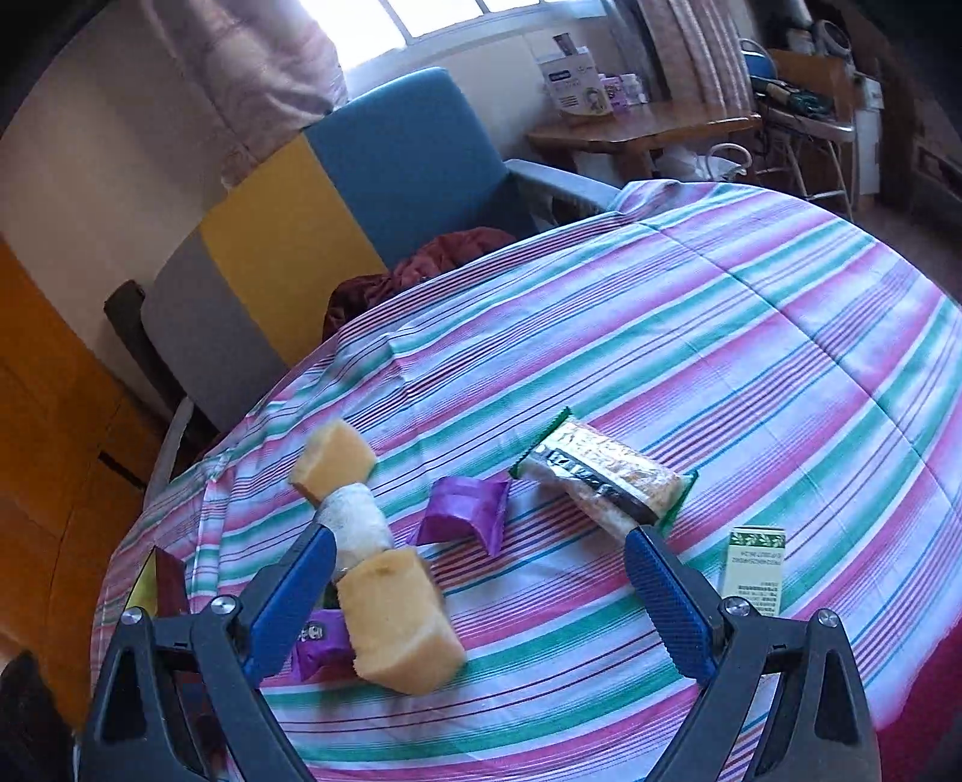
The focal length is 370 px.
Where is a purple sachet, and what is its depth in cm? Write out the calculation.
Position in the image: (462, 506)
Endpoints: (427, 506), (504, 518)
Span in the image = √((504 - 427)² + (518 - 506)²) = 78 px
Actual span ≈ 4.7 cm
Distance = focal length · actual span / span in the image = 370 · 4.7 / 78 = 22.3 cm
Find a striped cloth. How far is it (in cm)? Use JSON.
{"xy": [736, 332], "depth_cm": 23.7}
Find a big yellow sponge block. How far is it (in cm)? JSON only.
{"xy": [409, 650], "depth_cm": 16.0}
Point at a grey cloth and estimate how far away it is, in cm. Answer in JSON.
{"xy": [198, 326], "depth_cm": 80.4}
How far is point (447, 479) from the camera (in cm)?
23.3
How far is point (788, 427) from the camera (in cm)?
17.8
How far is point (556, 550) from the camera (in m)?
0.21
